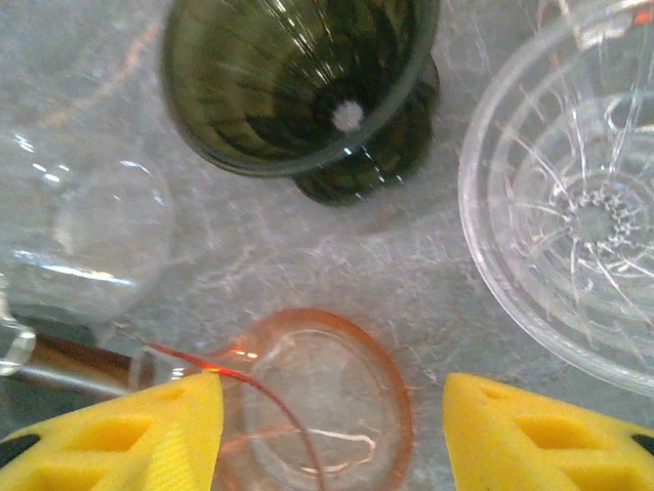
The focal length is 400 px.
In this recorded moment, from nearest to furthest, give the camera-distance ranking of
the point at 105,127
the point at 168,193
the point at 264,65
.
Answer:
the point at 264,65
the point at 168,193
the point at 105,127

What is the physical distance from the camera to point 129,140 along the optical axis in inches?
10.49

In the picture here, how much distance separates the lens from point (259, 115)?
17.9 centimetres

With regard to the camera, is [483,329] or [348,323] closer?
[483,329]

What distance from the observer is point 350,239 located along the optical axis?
20.9 cm

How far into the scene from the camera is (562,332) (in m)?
0.112

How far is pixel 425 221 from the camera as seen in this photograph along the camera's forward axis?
0.643 ft

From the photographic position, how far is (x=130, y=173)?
26.3 centimetres

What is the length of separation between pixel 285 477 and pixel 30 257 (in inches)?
9.32

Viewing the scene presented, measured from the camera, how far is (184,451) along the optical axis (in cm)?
7.2

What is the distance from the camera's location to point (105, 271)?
263 millimetres

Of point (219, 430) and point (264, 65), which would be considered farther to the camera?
point (264, 65)

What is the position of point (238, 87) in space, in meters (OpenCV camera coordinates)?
(-0.039, -0.069, 0.174)

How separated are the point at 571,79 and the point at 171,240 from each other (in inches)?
8.58

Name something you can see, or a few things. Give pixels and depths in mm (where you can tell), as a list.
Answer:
- dark green dripper (296, 81): 192 mm
- orange glass dripper (317, 399)
- clear ribbed glass dripper (573, 204)

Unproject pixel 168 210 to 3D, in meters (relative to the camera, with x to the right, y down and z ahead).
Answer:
(-0.099, -0.022, 0.250)

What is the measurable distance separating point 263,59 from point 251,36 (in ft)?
0.036

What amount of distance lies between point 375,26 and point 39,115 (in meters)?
0.274
